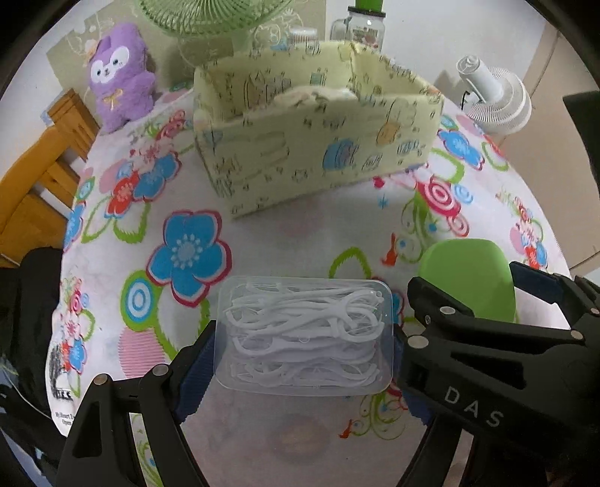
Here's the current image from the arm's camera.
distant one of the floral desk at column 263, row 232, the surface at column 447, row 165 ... the surface at column 447, row 165
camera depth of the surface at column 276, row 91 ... 21.5 centimetres
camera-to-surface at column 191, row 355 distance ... 8.0 centimetres
